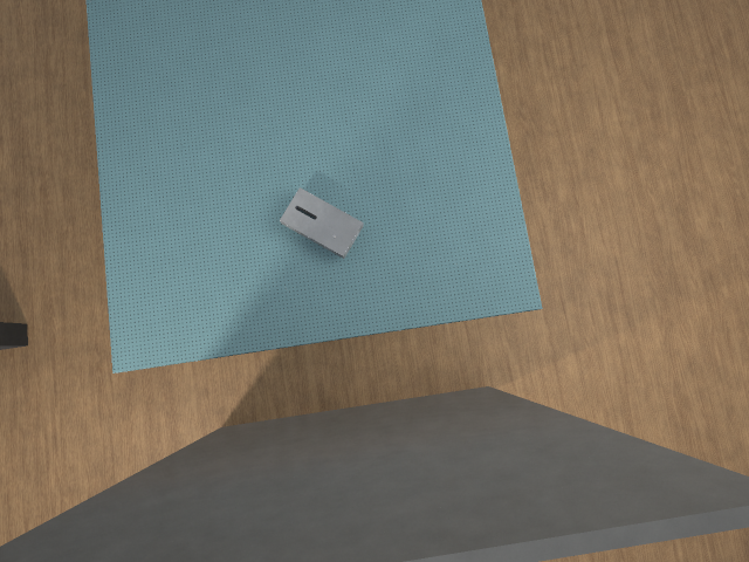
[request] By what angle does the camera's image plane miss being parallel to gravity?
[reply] 82°
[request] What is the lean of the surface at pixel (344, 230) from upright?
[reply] 90°
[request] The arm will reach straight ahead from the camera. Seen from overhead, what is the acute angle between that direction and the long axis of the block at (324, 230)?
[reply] 62°
